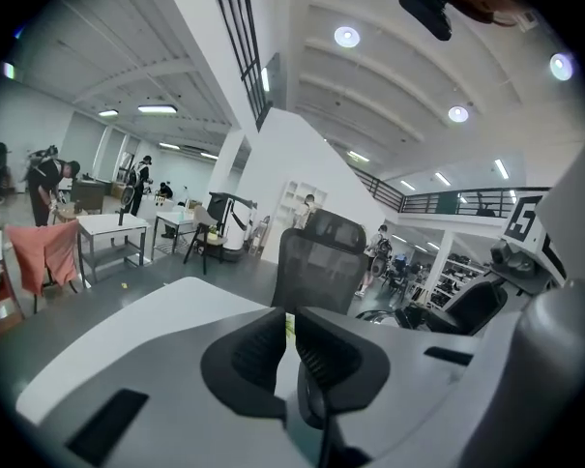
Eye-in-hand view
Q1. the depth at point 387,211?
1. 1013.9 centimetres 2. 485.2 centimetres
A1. 2. 485.2 centimetres

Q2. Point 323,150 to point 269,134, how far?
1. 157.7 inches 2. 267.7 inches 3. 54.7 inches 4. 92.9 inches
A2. 3. 54.7 inches

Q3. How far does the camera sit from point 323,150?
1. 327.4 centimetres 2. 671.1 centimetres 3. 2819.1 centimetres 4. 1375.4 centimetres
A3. 1. 327.4 centimetres

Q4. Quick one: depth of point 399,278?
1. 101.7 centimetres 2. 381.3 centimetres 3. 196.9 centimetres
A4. 2. 381.3 centimetres

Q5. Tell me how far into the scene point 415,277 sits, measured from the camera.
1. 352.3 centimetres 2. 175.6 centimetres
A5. 1. 352.3 centimetres

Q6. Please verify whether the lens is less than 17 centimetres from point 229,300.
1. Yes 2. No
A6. 2. No

